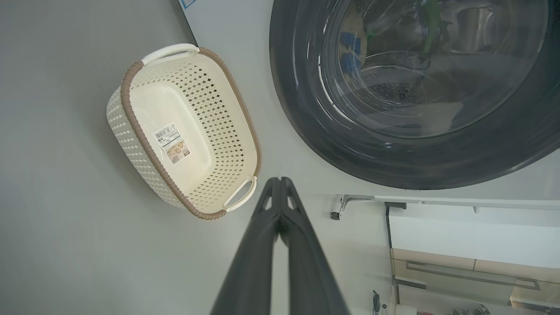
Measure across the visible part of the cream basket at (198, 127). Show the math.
Physical span ≈ 23.9 cm
Opposite edges: (133, 164), (243, 103)
Span in the image = √((243 - 133)² + (164 - 103)²) = 126 px
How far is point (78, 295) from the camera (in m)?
0.320
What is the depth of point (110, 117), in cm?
33.2
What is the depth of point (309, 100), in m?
0.418
